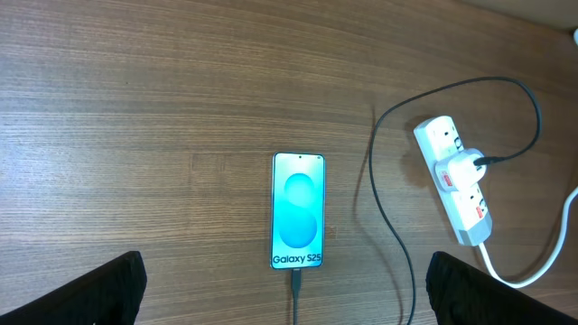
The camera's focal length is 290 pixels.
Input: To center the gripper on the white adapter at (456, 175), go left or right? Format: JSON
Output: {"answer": "right"}
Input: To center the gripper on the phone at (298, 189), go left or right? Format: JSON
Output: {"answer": "right"}
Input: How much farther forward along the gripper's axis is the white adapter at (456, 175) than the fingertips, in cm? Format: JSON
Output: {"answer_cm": 28.5}
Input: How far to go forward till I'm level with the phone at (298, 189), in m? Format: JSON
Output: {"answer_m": 0.253}
